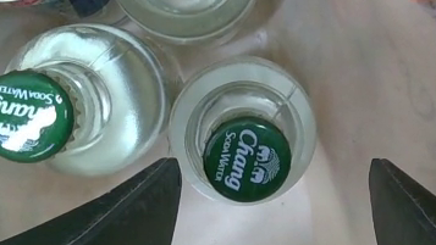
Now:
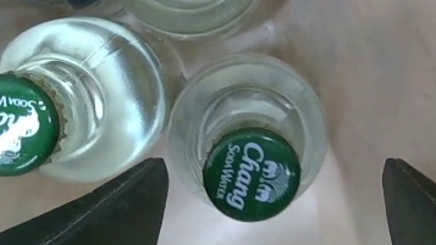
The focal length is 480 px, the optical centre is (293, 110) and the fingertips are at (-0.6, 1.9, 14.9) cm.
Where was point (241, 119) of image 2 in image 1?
[237, 111]
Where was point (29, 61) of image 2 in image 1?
[43, 62]
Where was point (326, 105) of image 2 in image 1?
[316, 103]
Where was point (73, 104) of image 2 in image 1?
[85, 99]
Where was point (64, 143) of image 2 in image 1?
[77, 133]
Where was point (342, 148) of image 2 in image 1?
[331, 142]
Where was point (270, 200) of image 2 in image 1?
[264, 181]
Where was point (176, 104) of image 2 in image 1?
[176, 102]
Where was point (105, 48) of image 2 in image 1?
[111, 50]
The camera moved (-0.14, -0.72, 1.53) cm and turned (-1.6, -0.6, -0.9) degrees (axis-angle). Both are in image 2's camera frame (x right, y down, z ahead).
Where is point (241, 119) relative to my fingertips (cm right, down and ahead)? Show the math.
Match in image 1: (237, 111)
Lens distortion: small
With the camera's turn undone = (237, 111) rotated by (1.6, 0.6, 0.9) degrees = (242, 97)
Shift in y = 97 - 119 = -22 px
Pixels from centre = 97 - 110 = -13 px
Depth = (focal length * move down - pixels from centre * move ahead) / shift = (480 * (-0.72) - (-13) * 1.53) / (-22) = (-345.6 - (-19.89)) / (-22) = -325.71 / (-22) = 14.8 cm
Right of the camera = (x - centre x) * depth / focal length = (241 - 293) * 14.8 / 480 = -1.6 cm
Down from the camera = (y - centre y) * depth / focal length = (119 - 110) * 14.8 / 480 = 0.3 cm
From the fingertips = (right, down, depth) - fingertips = (-1.6, 0.3, 14.8) - (-0.6, 1.9, 14.9) = (-1.0, -1.6, -0.1) cm
Between the fingers? maybe
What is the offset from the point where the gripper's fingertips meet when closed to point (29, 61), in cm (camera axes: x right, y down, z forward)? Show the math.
Match in image 1: (43, 62)
Lens distortion: small
With the camera's turn undone = (43, 62) rotated by (1.6, 0.6, 0.9) degrees = (49, 45)
Shift in x = 49 - 29 = 20 px
Pixels from centre = 49 - 293 = -244 px
Depth = (focal length * move right - pixels from centre * move ahead) / shift = (480 * (-0.14) - (-244) * 1.53) / 20 = (-67.2 - (-373.32)) / 20 = 306.12 / 20 = 15.3 cm
Right of the camera = (x - centre x) * depth / focal length = (29 - 293) * 15.3 / 480 = -8.4 cm
Down from the camera = (y - centre y) * depth / focal length = (61 - 110) * 15.3 / 480 = -1.6 cm
From the fingertips = (right, down, depth) - fingertips = (-8.4, -1.6, 15.3) - (-0.6, 1.9, 14.9) = (-7.8, -3.5, 0.4) cm
Between the fingers? no
